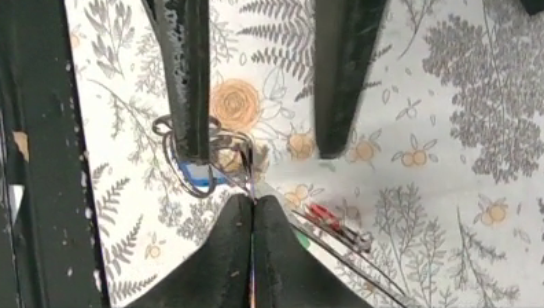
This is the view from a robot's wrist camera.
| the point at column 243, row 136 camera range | 42.2 centimetres |
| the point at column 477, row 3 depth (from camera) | 41.8 centimetres |
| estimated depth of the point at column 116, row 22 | 45.1 centimetres |
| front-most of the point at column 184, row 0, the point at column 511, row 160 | The point at column 184, row 0 |
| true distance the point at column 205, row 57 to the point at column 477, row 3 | 34.6 centimetres |
